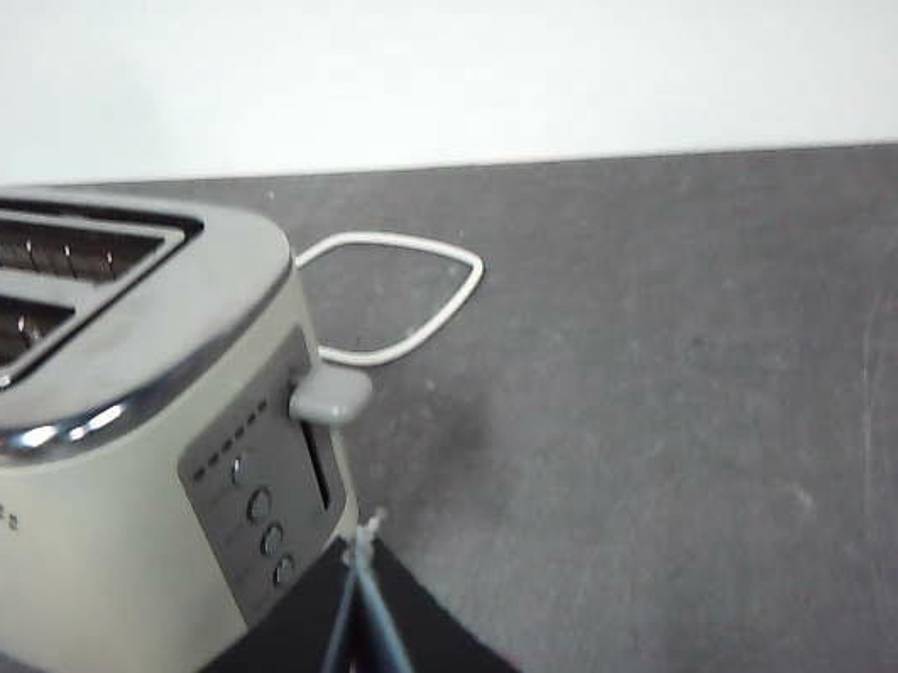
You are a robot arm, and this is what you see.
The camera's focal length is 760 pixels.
Operator: After a vertical cut through the gripper's center, which piece, right or left, should I keep to get rid of the toaster?
Robot: right
Operator: After spinning the image half a turn, is the toaster on the left-hand side?
Robot: no
